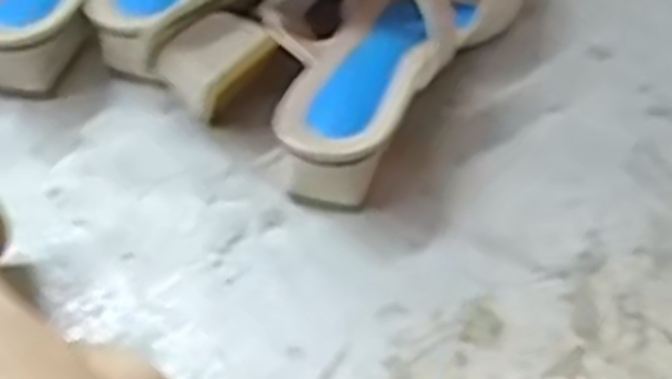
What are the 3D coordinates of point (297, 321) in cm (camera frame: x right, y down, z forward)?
(-1.8, 6.0, 50.3)

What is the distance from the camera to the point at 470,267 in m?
0.509

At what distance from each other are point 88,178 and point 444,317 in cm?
20.6

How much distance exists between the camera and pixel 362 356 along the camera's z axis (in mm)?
487

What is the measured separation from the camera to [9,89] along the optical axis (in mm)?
614

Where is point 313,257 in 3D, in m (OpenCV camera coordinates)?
(-0.010, 0.033, 0.525)

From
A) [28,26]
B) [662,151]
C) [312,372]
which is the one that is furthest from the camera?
[28,26]

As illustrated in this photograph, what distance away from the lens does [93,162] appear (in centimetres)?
58.3

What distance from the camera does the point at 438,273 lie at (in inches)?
20.00

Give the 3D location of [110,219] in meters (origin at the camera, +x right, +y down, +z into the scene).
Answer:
(-0.113, 0.015, 0.557)

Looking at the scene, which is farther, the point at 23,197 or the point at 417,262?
the point at 23,197

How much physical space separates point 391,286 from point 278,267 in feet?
0.183

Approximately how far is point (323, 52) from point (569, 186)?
14.5 cm

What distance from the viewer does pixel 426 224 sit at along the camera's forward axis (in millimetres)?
528

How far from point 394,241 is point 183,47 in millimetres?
149

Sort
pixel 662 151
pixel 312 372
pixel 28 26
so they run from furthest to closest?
pixel 28 26 → pixel 662 151 → pixel 312 372

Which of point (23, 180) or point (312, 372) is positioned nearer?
point (312, 372)

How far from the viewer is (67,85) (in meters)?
0.618

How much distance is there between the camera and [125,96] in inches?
24.04

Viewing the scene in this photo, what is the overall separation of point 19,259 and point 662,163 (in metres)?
0.320

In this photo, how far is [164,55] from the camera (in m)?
0.569

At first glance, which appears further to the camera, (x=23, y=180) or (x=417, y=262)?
(x=23, y=180)

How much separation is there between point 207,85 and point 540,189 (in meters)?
0.176
